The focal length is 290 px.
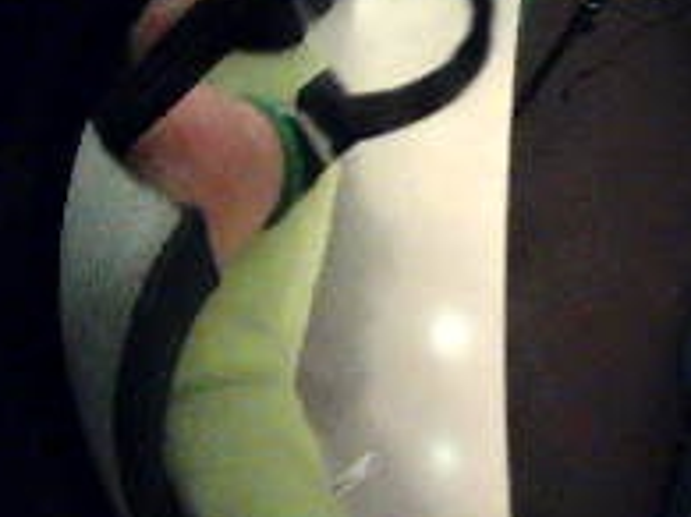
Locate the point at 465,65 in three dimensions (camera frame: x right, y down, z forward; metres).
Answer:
(0.047, -0.098, 0.118)

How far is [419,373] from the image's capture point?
128 millimetres

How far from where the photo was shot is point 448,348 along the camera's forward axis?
12.6 cm

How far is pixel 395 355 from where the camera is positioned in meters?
0.129

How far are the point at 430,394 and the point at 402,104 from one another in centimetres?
13.5

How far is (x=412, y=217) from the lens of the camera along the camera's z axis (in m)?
0.127

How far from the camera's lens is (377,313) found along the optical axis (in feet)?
0.427

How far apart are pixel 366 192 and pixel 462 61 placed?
81 mm

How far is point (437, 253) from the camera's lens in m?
0.127

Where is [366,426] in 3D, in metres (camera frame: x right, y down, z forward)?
(0.002, 0.079, 0.130)

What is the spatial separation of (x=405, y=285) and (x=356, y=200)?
0.141 feet

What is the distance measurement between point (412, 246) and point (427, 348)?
0.047m

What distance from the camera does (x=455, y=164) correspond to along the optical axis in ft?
0.408

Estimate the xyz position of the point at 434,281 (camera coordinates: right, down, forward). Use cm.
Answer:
(3.9, 1.0, 12.7)

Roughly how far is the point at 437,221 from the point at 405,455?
118mm

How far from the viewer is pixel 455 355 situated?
125 mm

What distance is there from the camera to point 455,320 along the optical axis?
0.412ft
